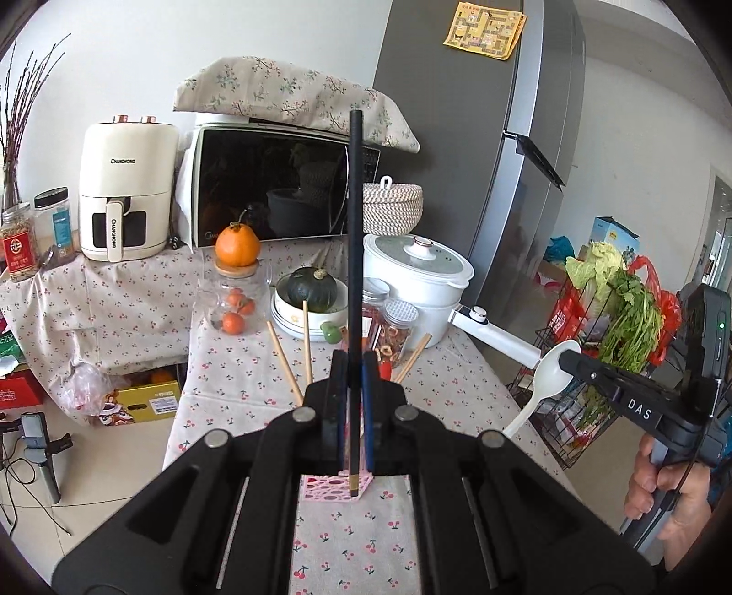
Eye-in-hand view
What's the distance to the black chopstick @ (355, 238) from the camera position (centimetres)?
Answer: 10.3 centimetres.
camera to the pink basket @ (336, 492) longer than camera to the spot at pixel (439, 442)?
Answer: Yep.
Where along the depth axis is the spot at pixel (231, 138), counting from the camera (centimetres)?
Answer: 43.8 centimetres.
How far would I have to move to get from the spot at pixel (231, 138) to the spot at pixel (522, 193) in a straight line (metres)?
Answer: 0.716 metres.
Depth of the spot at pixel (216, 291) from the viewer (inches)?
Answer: 17.8 inches.
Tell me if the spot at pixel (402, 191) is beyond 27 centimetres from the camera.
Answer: Yep.
